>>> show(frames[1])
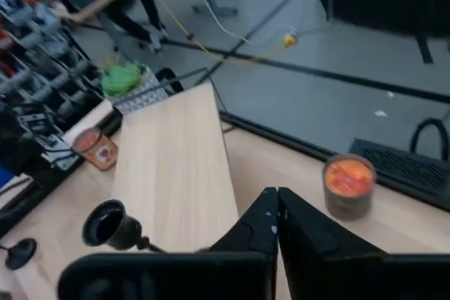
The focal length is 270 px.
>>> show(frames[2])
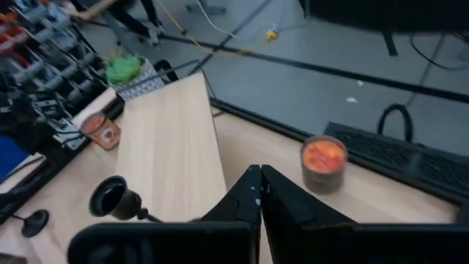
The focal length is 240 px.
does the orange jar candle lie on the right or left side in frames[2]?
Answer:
Right.
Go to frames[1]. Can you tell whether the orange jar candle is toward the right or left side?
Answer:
Right.
